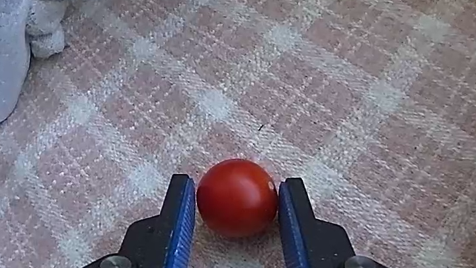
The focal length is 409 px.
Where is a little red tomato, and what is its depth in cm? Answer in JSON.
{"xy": [237, 205], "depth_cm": 11.4}
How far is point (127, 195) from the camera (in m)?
0.144
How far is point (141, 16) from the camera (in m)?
0.195
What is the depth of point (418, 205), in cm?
11.7
